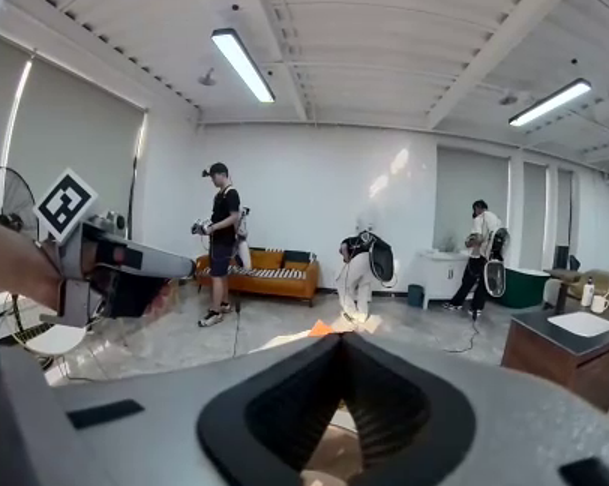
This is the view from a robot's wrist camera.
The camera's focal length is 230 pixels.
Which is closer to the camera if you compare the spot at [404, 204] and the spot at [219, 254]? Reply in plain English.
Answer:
In this photo, of the spot at [404, 204] and the spot at [219, 254], the one closer to the camera is the spot at [219, 254].
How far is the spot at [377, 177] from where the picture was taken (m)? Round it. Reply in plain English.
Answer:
The spot at [377, 177] is at a depth of 3.4 m.
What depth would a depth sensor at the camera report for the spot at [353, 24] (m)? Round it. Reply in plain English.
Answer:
The distance between the lens and the spot at [353, 24] is 1.5 m.
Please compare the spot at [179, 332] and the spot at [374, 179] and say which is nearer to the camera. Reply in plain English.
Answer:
In this photo, of the spot at [179, 332] and the spot at [374, 179], the one closer to the camera is the spot at [179, 332].
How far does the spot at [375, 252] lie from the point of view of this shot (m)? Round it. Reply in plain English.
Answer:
The depth of the spot at [375, 252] is 2.4 m.
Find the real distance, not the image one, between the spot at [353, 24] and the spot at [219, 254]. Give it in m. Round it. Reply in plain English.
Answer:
Measured in 3D, the distance from the spot at [353, 24] to the spot at [219, 254] is 2.7 m.
